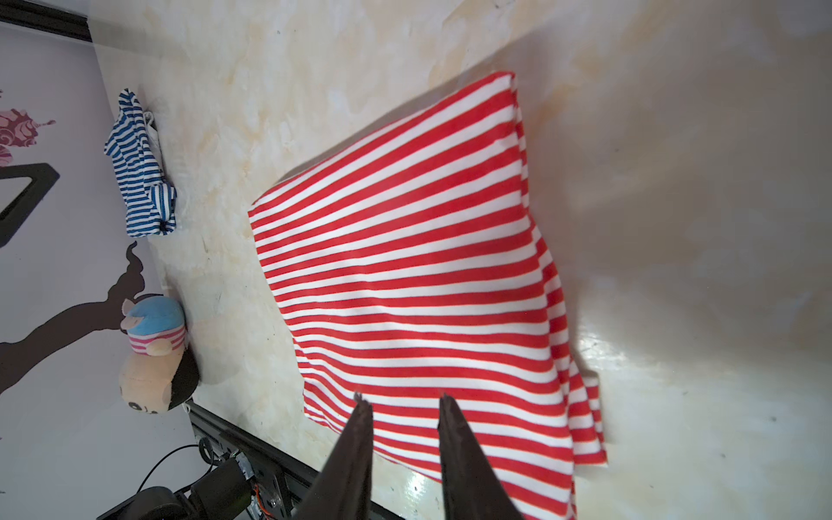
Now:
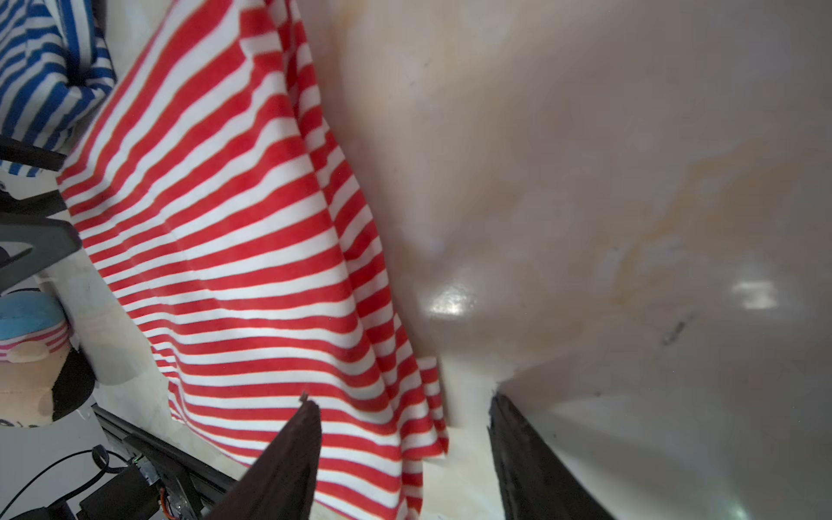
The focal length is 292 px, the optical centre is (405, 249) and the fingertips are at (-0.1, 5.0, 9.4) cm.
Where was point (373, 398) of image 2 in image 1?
[553, 405]
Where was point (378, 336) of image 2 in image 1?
[558, 353]
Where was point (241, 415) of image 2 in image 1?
[400, 414]
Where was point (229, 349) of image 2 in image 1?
[391, 357]
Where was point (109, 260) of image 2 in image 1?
[281, 277]
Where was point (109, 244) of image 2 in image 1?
[285, 264]
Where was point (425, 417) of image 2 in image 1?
[590, 428]
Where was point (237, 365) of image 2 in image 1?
[401, 370]
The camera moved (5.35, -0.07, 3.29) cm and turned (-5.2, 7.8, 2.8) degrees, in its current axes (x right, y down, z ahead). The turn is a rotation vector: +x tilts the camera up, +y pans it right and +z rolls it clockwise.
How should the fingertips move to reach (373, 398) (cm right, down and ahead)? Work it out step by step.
Match in image 1: (553, 405)
Lens distortion: small
With the camera's turn undone = (553, 405) rotated by (5.2, -7.8, -2.8) degrees = (507, 359)
Disparity in x = 507 - 373 = 134 px
Pixels from centre = 507 - 405 = 102 px
Depth = (focal length × move right - pixels from centre × move ahead) / disparity = (292 × 5.35 - 102 × 3.29) / 134 = (1562.2 - 335.58) / 134 = 1226.62 / 134 = 9.2 cm
Right of the camera ≈ -1.0 cm
Down from the camera ≈ 4.4 cm
Offset = (right, down, depth) - fingertips = (-1.0, 4.4, 9.2) - (-0.1, 5.0, 9.4) = (-0.9, -0.6, -0.2) cm
If I closed now, would that point be between the fingertips? yes
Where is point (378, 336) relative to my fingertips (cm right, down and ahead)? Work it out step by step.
Match in image 1: (558, 353)
Lens distortion: small
With the camera's turn undone = (558, 353) rotated by (5.2, -7.8, -2.8) degrees = (511, 313)
Disparity in x = 511 - 378 = 133 px
Pixels from centre = 511 - 405 = 106 px
Depth = (focal length × move right - pixels from centre × move ahead) / disparity = (292 × 5.35 - 106 × 3.29) / 133 = (1562.2 - 348.74) / 133 = 1213.46 / 133 = 9.1 cm
Right of the camera = (x - centre x) × depth / focal length = (378 - 405) × 9.1 / 292 = -0.8 cm
Down from the camera = (y - centre y) × depth / focal length = (336 - 249) × 9.1 / 292 = 2.7 cm
Offset = (right, down, depth) - fingertips = (-0.8, 2.7, 9.1) - (-0.1, 5.0, 9.4) = (-0.7, -2.3, -0.3) cm
If I closed now, would that point be between the fingertips? no
